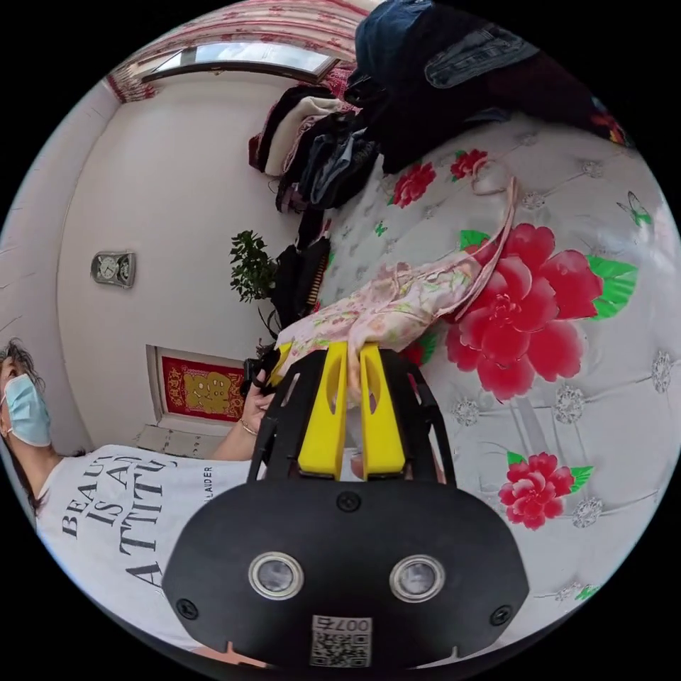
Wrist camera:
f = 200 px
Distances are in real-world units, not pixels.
distance from pixel <452, 189> to pixel <192, 438> is roughly 3155 millimeters
Comparing pixel <397, 512> with pixel <391, 428>, the nearer to the camera is pixel <397, 512>.
Pixel <192, 438> sits 2014 millimeters from the camera.
Pixel <397, 512> lies at a distance from pixel <190, 215> of about 2021 millimeters.
Between pixel <452, 189> and pixel <190, 215>, the more distant from the lens is pixel <190, 215>.
Seen from the camera, pixel <363, 208> lies at a depth of 632 millimeters.
